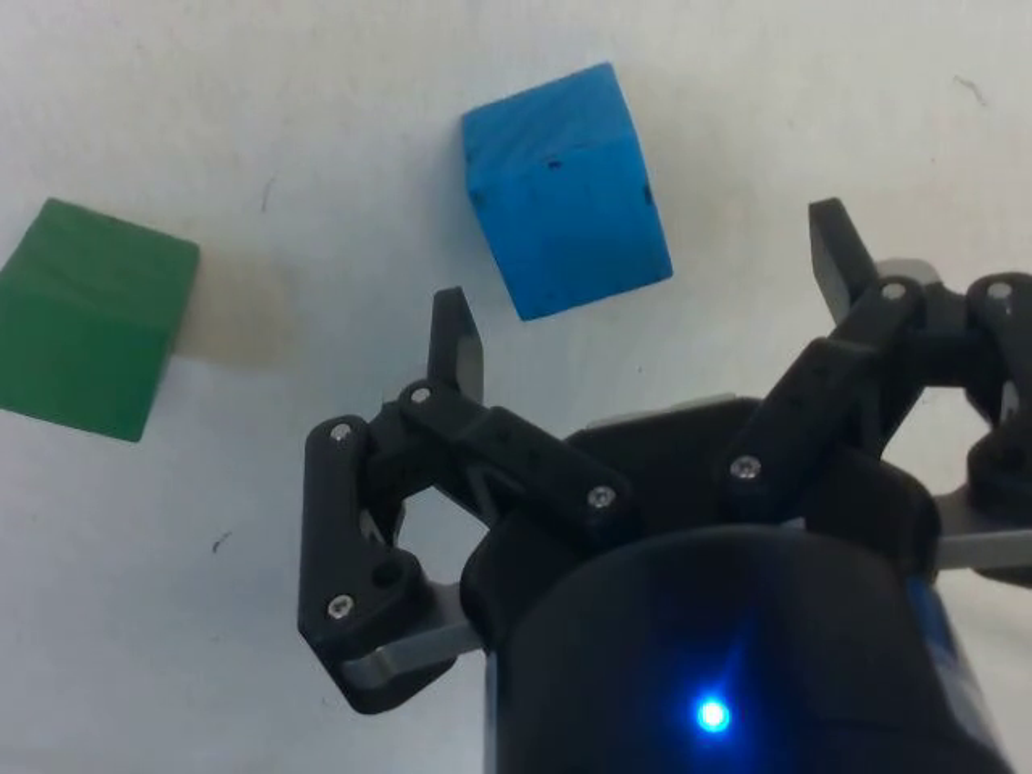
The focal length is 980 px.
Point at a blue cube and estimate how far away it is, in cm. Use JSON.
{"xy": [565, 189], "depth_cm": 27.3}
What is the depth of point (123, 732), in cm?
51.7
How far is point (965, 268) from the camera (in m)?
0.357
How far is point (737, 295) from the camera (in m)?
0.359
